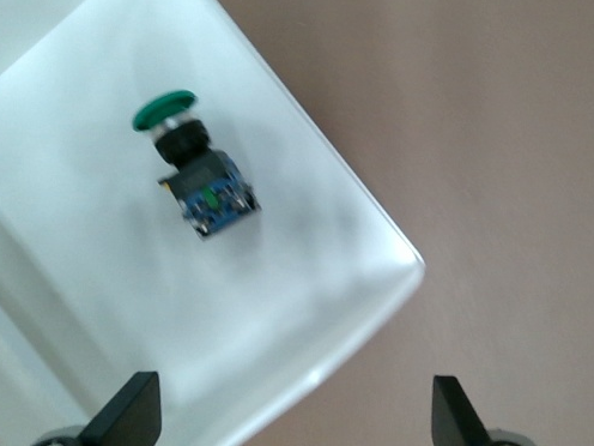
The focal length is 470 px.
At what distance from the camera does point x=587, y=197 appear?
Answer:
319 millimeters
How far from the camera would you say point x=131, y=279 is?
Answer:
304 millimeters
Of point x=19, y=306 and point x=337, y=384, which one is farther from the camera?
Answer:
point x=337, y=384
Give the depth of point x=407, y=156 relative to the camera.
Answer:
339 millimeters
